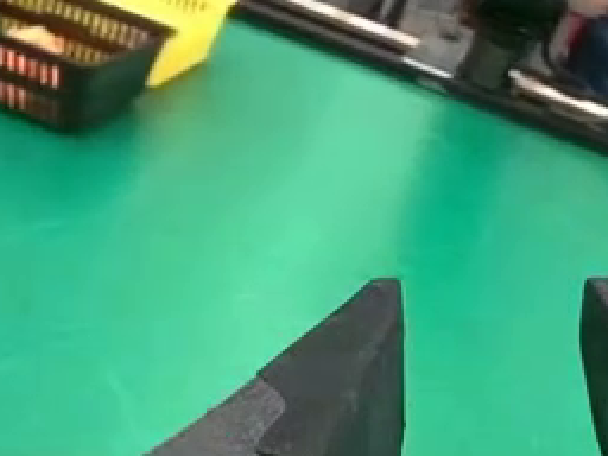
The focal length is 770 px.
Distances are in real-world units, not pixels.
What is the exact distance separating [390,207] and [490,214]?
0.081 m

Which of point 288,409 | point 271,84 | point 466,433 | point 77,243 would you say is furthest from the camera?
point 271,84

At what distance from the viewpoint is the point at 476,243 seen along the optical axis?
48.9cm

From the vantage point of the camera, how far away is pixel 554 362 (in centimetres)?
39.8

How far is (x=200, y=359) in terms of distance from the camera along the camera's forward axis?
33.9 centimetres

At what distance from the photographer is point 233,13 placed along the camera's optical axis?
75.7 cm

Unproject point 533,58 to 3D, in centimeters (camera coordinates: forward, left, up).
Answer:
(73.2, -22.7, 16.8)

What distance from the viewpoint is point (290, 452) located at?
0.207ft

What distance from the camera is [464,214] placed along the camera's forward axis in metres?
0.518

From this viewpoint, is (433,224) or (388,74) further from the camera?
(388,74)

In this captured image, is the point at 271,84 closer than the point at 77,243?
No

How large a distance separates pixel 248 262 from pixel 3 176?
134 millimetres

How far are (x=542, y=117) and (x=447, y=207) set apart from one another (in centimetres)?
24.7

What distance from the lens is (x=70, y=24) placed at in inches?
21.17

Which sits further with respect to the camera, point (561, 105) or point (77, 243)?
point (561, 105)

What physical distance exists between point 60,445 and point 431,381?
0.529ft

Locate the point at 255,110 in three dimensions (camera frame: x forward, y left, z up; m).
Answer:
(0.580, 0.034, 0.088)

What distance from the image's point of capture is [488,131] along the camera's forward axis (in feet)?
2.212

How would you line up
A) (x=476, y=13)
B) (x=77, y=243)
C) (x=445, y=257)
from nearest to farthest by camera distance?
(x=77, y=243), (x=445, y=257), (x=476, y=13)

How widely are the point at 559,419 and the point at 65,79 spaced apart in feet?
1.065

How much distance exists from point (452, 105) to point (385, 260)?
30.7 centimetres

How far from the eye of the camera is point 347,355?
8.2 cm

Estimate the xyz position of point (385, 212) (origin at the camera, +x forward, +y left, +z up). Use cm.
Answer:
(49.3, -5.4, 1.0)
